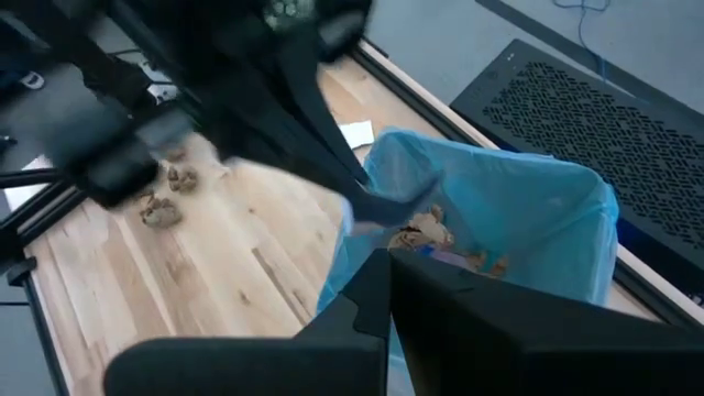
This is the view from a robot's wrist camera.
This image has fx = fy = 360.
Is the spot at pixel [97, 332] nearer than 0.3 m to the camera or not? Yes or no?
no
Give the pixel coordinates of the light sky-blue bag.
[517, 220]
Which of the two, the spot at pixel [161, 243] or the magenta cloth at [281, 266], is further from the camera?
no magenta cloth visible
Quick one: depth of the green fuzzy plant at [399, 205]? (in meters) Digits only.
can't see any green fuzzy plant
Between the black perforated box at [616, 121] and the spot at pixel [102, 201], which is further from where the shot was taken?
black perforated box at [616, 121]
